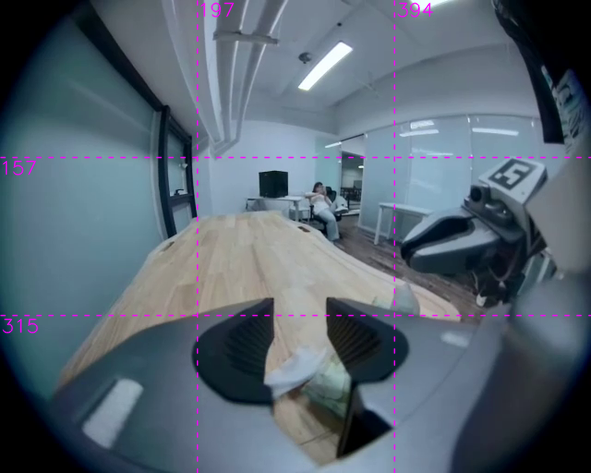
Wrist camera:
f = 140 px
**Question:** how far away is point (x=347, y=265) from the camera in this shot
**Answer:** 40.5 cm

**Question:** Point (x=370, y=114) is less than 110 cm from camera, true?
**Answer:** No

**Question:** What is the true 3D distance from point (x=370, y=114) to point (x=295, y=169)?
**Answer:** 235.4 cm

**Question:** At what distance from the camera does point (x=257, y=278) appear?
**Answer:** 34.3 cm

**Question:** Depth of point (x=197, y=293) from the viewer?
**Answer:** 26.9 cm

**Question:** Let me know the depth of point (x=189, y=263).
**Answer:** 38.7 cm

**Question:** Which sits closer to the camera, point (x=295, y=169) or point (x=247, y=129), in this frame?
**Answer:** Point (x=247, y=129)

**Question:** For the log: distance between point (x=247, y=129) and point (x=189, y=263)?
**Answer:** 342.3 cm

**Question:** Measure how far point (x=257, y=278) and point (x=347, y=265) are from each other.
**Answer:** 26.6 cm

